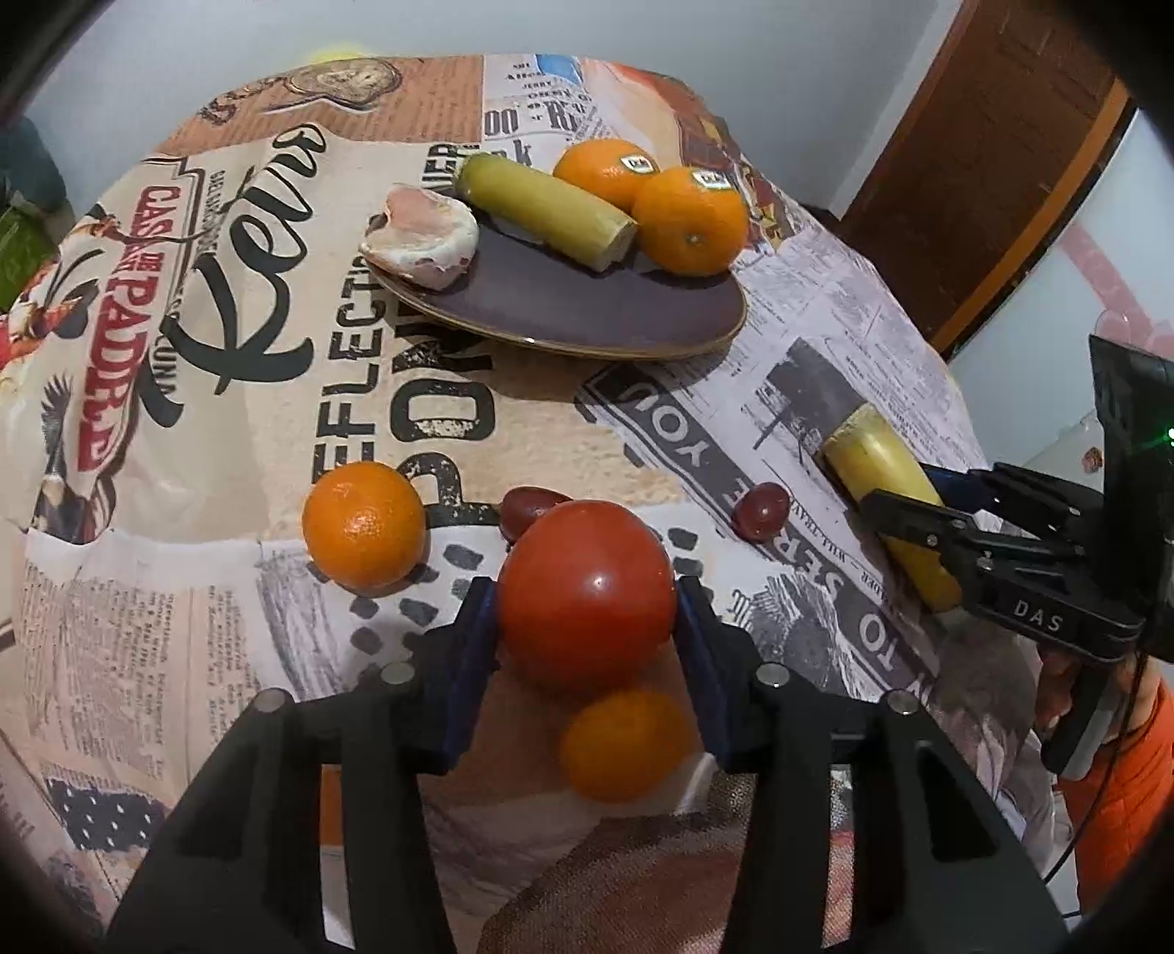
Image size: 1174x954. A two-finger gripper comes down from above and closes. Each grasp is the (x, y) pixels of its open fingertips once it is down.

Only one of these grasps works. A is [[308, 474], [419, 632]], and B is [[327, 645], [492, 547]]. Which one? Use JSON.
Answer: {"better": "A", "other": "slips"}

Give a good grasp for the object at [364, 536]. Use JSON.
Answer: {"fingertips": [[294, 587], [448, 487]]}

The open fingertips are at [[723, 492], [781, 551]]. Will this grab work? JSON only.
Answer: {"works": true}

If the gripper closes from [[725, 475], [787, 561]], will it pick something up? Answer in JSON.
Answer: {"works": true}

